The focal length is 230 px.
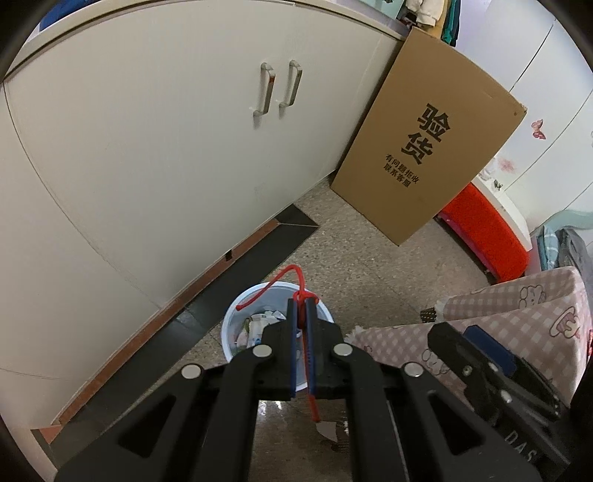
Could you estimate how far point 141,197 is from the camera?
0.893 feet

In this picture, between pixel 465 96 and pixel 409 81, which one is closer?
pixel 465 96

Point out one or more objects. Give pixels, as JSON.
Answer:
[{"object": "knotted red string", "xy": [301, 297]}]

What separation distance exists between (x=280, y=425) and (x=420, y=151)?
3.291 ft

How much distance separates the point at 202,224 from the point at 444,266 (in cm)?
112.1

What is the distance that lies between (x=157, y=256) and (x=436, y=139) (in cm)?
85.0

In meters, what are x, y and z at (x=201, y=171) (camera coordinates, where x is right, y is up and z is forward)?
(-0.166, 0.131, 0.351)

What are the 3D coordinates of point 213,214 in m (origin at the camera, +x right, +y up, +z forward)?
(-0.191, 0.074, 0.484)

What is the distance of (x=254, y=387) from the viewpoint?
64mm

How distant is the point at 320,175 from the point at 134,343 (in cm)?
91.6

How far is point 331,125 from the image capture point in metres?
0.606

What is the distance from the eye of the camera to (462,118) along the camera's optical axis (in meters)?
0.475

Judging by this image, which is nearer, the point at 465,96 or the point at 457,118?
the point at 465,96

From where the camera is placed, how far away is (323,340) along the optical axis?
0.085 meters

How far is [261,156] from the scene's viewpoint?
0.470 meters

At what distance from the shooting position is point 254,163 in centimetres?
46.8

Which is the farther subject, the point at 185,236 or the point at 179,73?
the point at 185,236

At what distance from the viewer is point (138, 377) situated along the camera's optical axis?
1.616 ft
